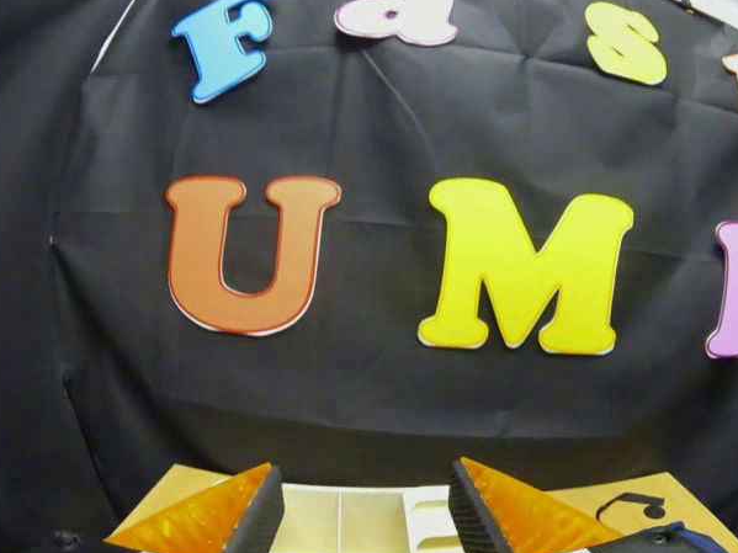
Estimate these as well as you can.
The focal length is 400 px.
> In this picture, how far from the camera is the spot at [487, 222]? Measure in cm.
56.9cm
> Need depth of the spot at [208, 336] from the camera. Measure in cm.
61.9cm
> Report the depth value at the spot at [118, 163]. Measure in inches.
24.6in
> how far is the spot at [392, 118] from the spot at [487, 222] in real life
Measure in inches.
9.7in
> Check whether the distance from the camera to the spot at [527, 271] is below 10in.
no
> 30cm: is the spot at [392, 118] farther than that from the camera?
yes
